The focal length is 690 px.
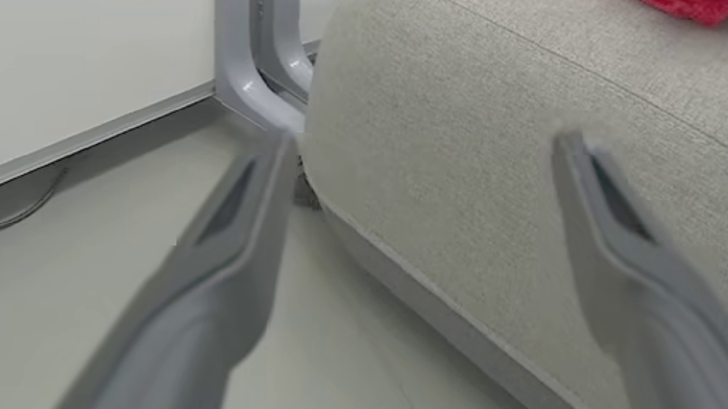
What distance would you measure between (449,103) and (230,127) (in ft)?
1.55

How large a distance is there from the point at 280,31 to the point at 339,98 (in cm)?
31.2

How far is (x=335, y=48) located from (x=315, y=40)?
366 mm

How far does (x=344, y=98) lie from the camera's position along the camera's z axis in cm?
54.3

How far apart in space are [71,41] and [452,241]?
1.295ft

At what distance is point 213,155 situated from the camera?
83.2 cm

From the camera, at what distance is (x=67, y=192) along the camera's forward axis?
76.8 cm

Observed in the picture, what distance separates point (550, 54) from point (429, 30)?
9.2 cm

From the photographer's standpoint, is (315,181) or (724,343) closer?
(724,343)

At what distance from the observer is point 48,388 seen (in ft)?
1.97

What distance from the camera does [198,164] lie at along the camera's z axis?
2.687ft

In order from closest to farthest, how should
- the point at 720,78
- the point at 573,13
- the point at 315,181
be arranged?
the point at 720,78
the point at 573,13
the point at 315,181

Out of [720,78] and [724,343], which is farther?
[720,78]

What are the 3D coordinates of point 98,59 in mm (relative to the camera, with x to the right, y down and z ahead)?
(-251, -139, 672)

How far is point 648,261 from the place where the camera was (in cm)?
7.3

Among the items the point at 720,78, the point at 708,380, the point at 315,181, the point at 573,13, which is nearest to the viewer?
the point at 708,380

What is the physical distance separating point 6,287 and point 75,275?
2.22 inches

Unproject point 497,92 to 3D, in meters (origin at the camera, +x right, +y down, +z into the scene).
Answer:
(0.086, -0.072, 0.436)

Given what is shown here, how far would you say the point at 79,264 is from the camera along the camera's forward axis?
69.9 cm

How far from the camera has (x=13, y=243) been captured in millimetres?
709

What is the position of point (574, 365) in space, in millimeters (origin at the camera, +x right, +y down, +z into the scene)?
(141, 107, 469)

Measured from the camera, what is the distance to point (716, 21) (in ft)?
1.31
